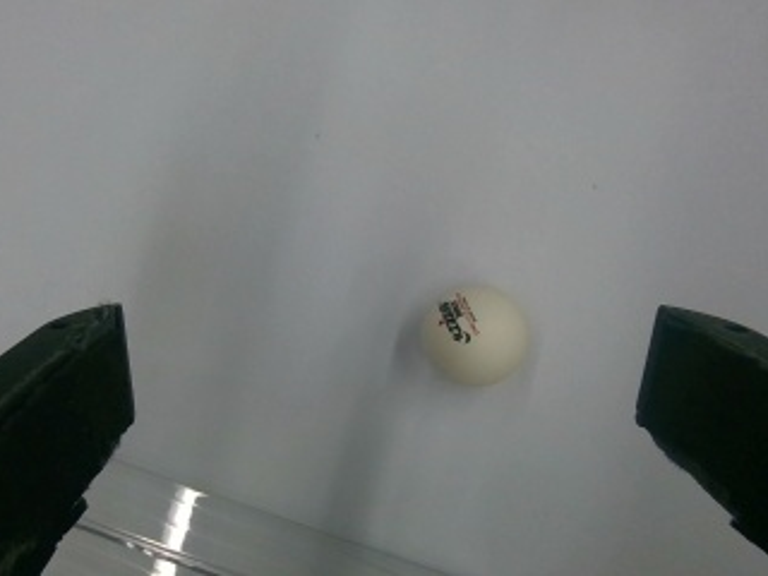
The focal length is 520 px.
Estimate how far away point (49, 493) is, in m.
0.065
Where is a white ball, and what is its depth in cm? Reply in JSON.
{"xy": [474, 325], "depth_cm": 18.9}
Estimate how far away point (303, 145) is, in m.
0.254
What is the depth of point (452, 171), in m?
0.241
